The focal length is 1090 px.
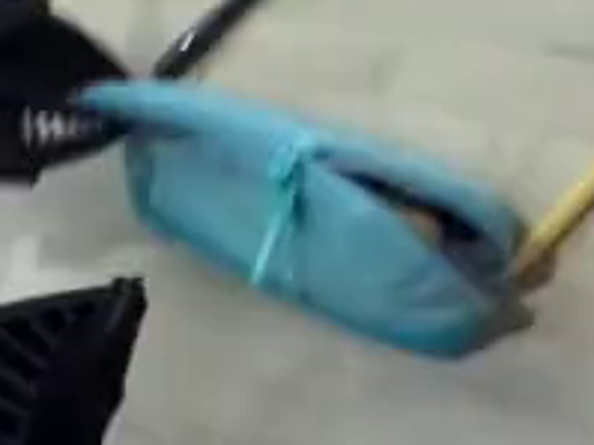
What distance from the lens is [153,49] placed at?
0.655 meters

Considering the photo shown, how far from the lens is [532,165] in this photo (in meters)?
0.498

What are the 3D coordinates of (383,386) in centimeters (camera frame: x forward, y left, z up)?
(49.3, -4.0, -7.4)

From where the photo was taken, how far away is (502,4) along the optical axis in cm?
54.2

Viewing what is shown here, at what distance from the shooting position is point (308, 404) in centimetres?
50.9

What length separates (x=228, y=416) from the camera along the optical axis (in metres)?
0.529

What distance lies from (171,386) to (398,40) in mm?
211

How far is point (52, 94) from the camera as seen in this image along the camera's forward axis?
52.3cm

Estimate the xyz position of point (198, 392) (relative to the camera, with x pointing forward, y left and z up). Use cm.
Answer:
(54.3, 4.8, -8.3)

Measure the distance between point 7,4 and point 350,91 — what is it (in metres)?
0.173

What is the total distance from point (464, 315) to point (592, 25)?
161mm

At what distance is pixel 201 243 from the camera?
21.23 inches

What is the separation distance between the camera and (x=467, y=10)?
0.552 m

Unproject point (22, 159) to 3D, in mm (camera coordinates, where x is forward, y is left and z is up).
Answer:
(507, 124, 29)

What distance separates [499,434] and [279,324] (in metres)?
0.128

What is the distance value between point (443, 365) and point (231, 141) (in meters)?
0.136

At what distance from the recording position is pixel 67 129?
0.518 meters

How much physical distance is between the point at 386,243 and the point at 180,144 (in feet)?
0.401
